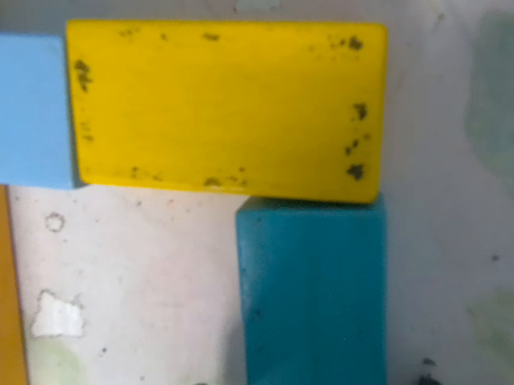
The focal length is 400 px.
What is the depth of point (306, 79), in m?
0.072
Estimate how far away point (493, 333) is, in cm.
9.1
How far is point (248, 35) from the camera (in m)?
0.072
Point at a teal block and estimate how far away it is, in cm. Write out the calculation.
Location: (312, 249)
Opposite edges: (246, 357), (385, 356)
Apparent size = √((385 − 246)² + (357 − 356)²) = 139 px
Physical size ≈ 2.7 cm
Distance = focal length × physical size ÷ apparent size = 400 × 2.7 ÷ 139 = 7.8 cm
